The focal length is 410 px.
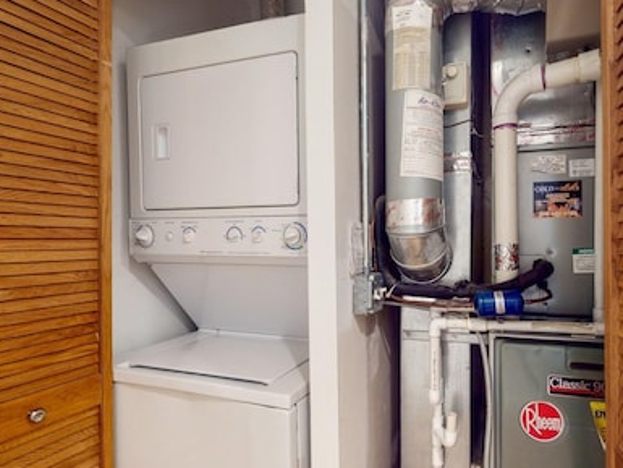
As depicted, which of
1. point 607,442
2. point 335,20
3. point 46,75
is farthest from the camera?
point 46,75

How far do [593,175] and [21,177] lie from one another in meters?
1.83

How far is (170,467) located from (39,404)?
452 millimetres

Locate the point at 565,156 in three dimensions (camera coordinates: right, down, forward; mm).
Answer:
(921, -283, 1355)

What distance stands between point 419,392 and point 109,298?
3.87 feet

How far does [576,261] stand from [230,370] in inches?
50.7

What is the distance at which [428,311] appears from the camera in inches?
59.2

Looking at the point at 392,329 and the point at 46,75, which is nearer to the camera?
the point at 46,75

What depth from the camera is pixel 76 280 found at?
1.55 metres

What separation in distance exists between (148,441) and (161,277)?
66 cm

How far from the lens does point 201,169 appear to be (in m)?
1.68

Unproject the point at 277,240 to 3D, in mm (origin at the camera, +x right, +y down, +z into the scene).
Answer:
(-107, 24, 1528)

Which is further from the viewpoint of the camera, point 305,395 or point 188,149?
point 188,149

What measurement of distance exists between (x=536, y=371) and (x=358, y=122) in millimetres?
1015

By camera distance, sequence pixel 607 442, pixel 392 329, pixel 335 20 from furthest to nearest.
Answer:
pixel 392 329 > pixel 335 20 > pixel 607 442

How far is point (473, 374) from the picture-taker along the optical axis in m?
1.48

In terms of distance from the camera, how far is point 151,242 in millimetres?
1816

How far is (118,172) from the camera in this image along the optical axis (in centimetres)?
191

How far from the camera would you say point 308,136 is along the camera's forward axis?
1.26m

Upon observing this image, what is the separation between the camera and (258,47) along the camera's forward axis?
1546 mm

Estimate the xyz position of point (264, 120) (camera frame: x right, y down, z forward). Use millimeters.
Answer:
(-151, -403, 1538)

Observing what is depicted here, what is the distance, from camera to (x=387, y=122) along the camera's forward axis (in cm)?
139

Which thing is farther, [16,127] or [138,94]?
[138,94]
